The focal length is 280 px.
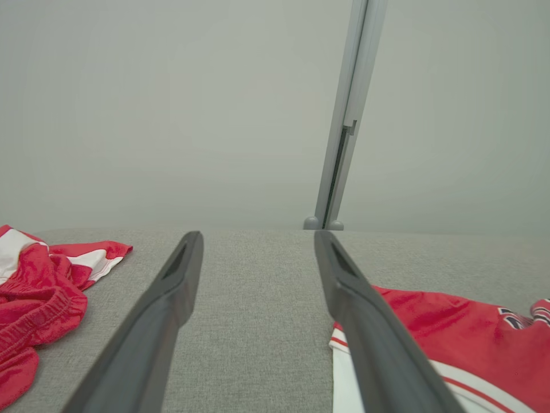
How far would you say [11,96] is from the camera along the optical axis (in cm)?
59.0

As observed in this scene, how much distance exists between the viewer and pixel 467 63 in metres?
0.640

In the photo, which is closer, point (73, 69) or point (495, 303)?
point (495, 303)

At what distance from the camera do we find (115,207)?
0.726 metres

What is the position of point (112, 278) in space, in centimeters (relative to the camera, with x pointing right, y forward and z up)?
(-18.3, 30.3, -8.1)

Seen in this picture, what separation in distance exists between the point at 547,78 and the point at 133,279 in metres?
0.962

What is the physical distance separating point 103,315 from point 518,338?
35.6 cm

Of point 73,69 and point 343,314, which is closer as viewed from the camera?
point 343,314

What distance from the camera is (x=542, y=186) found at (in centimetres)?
78.7

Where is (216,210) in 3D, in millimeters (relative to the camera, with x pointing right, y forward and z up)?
(-159, 757, -13)

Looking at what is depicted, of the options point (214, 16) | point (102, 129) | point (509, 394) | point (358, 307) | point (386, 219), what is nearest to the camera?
point (358, 307)

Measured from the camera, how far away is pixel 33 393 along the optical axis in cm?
18.3

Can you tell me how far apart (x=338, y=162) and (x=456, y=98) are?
0.997 ft

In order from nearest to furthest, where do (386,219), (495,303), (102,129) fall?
(495,303)
(102,129)
(386,219)

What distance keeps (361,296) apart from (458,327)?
0.218m

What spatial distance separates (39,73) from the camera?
58.0 cm

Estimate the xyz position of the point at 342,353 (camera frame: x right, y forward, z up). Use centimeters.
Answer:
(5.8, 23.6, -12.7)

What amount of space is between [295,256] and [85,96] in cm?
59.4

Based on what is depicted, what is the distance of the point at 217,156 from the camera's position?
2.280 feet

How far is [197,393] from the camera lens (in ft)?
0.644

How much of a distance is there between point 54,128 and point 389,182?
0.830 metres

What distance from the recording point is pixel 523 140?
0.726 m

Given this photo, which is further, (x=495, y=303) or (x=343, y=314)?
(x=495, y=303)
